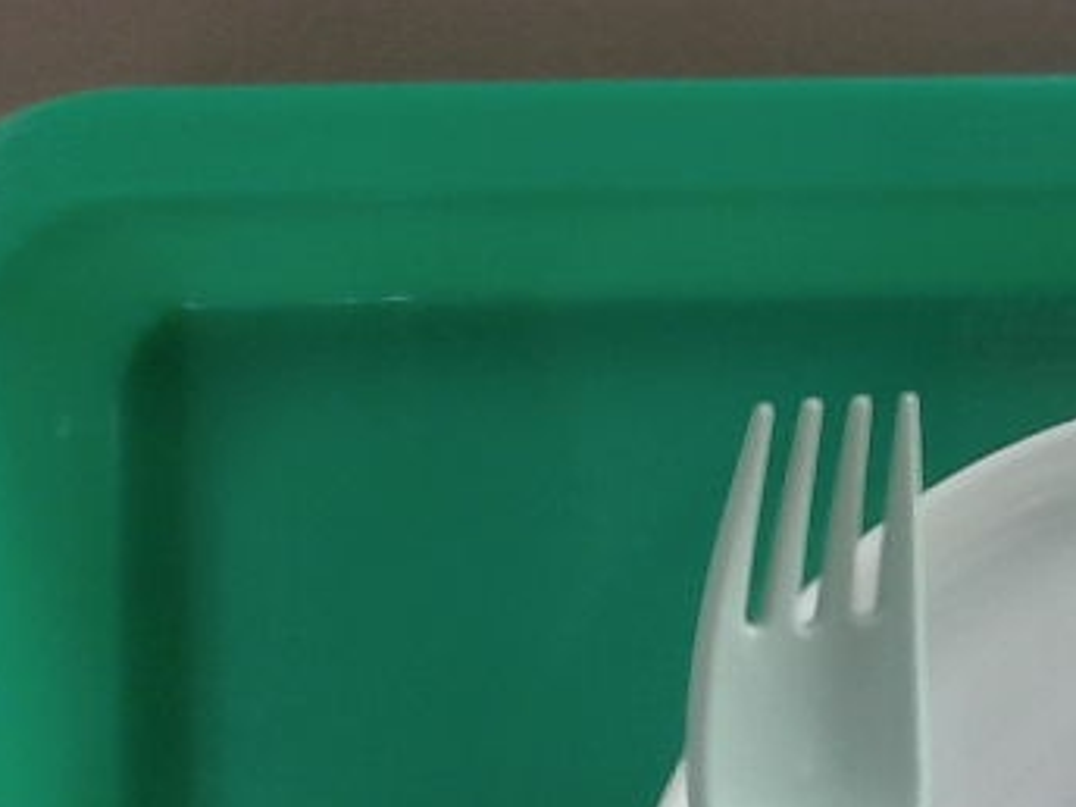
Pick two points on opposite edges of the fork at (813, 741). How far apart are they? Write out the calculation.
Physical span ≈ 2.4 cm
Edges: (686, 741), (927, 741)
Span in pixels = 927 − 686 = 241 px
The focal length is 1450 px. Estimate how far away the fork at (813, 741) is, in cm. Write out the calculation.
Distance from the camera = focal length × physical span ÷ span in pixels = 1450 × 2.4 ÷ 241 = 14.4 cm
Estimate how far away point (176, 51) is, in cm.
21.2
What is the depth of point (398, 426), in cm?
20.5
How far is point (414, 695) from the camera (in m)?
0.202
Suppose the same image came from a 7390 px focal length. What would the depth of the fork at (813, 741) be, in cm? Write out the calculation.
Distance from the camera = focal length × physical span ÷ span in pixels = 7390 × 2.4 ÷ 241 = 73.6 cm
